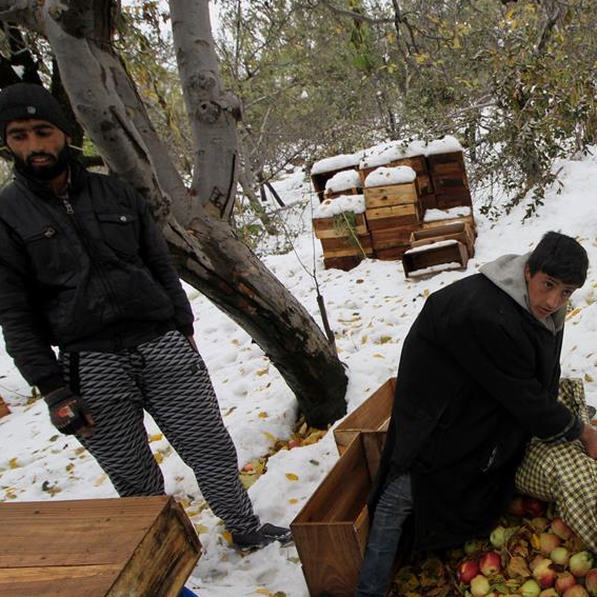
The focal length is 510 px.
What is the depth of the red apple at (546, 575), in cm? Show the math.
Edge pixels: (545, 559), (545, 588)
Actual size ≈ 11.9 cm
Size in the image = 588 - 559 = 29 px
Depth = focal length * actual size / size in the image = 510 * 11.9 / 29 = 209.3 cm
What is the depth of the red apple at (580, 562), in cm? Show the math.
Edge pixels: (580, 550), (580, 578)
Actual size ≈ 10.8 cm
Size in the image = 578 - 550 = 28 px
Depth = focal length * actual size / size in the image = 510 * 10.8 / 28 = 196.7 cm
